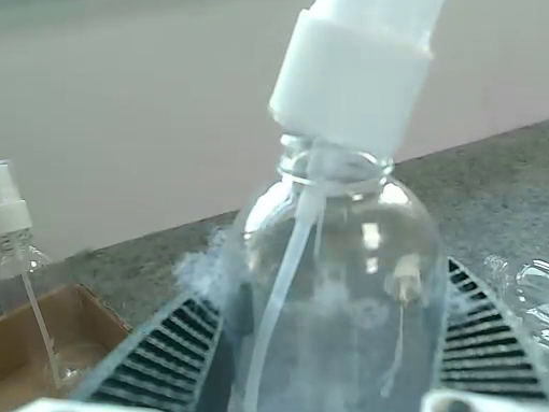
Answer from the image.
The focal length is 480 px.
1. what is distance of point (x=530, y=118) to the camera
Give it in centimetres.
57.2 centimetres
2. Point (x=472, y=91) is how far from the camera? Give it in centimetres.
53.0 centimetres
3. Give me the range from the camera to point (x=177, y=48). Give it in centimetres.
41.3 centimetres
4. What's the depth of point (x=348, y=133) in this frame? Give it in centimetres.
10.0 centimetres
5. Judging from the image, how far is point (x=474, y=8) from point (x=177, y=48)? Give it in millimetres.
303 millimetres
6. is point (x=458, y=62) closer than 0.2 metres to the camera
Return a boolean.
False
